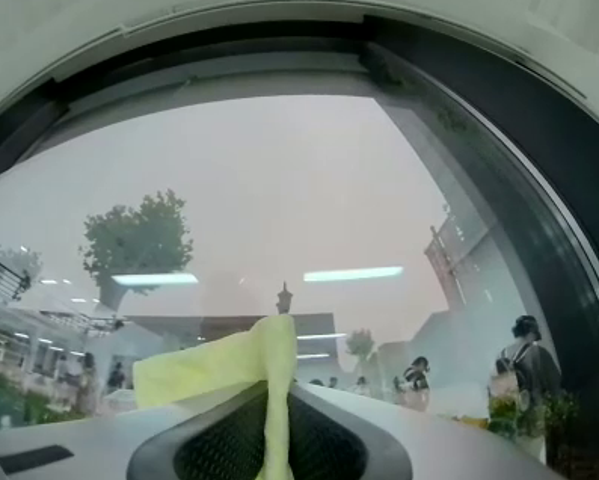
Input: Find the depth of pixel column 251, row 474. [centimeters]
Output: 6.7 centimeters
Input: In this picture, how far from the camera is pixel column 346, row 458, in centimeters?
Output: 6.5 centimeters
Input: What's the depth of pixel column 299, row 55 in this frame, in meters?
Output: 0.924 meters
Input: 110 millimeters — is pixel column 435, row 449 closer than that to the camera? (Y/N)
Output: Y
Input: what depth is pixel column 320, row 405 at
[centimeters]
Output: 7.8 centimeters
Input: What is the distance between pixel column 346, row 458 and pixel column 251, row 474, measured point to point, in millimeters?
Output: 42 millimeters
